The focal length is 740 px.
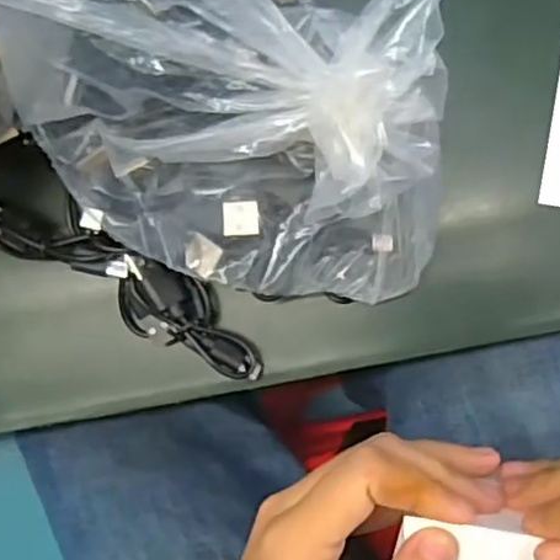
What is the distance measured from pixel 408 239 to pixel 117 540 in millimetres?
322

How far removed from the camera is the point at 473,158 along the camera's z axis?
0.880ft

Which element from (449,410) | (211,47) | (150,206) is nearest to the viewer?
(211,47)

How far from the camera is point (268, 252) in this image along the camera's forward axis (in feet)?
0.819

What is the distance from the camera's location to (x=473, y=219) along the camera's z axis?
26.6 centimetres

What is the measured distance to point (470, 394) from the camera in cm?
40.6

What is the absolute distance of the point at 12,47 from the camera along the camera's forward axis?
233 mm

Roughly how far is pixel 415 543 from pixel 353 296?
0.290 ft

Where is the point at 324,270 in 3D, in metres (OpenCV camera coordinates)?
(0.016, -0.003, 0.259)

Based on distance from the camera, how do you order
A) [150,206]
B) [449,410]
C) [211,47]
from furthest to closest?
[449,410] > [150,206] > [211,47]

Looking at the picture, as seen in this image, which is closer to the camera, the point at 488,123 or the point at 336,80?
the point at 336,80

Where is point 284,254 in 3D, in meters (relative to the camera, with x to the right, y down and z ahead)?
(0.002, -0.008, 0.250)

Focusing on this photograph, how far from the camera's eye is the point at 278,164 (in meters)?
0.242

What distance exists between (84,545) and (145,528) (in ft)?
0.161

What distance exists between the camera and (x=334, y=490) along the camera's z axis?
225 mm

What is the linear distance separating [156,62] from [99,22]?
0.017 metres

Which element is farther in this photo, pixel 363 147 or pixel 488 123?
pixel 488 123

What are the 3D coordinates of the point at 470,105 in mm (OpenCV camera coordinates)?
(70, -63, 271)

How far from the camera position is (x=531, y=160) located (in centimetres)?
26.4

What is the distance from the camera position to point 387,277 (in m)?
0.264

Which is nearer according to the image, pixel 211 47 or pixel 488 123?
pixel 211 47

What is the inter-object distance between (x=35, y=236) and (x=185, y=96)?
0.302ft
